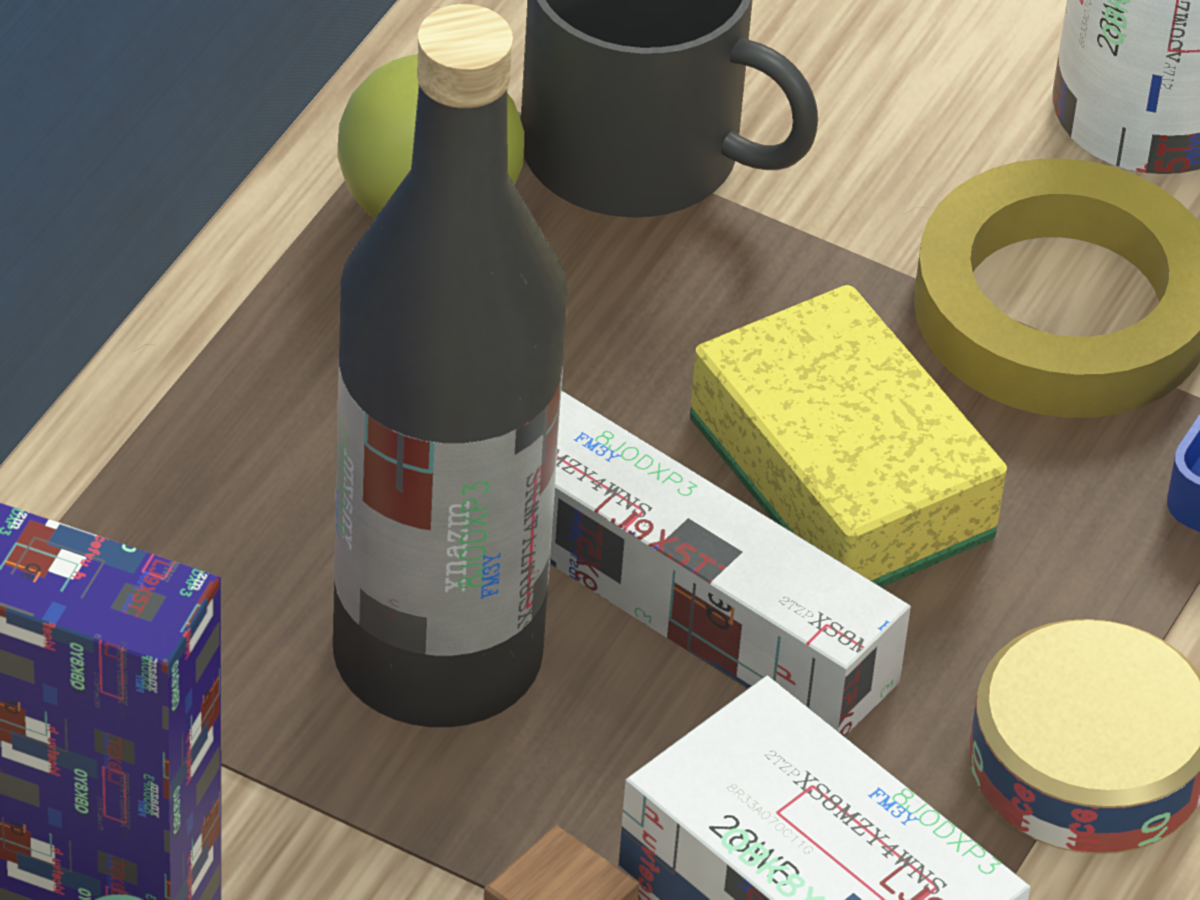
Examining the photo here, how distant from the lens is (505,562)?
1854 mm

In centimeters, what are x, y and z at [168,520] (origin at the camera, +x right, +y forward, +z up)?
(-15.8, 196.9, -2.6)

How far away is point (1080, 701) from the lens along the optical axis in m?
1.888

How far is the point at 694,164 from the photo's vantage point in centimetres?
207.5

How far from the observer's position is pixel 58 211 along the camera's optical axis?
2.593 meters

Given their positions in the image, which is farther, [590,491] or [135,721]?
[590,491]

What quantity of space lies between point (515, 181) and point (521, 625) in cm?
23.4

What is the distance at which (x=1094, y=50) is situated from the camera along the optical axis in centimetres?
208.3

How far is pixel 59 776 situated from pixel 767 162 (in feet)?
1.486

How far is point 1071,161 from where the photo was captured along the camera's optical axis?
6.842 feet

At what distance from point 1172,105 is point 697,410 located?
0.234 m

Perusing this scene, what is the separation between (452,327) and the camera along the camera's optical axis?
1.766m

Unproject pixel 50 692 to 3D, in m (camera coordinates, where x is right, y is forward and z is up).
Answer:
(-0.177, 1.728, -0.078)

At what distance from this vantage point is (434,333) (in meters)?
1.768

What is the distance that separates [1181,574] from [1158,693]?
0.313ft

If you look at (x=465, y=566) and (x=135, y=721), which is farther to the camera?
(x=465, y=566)
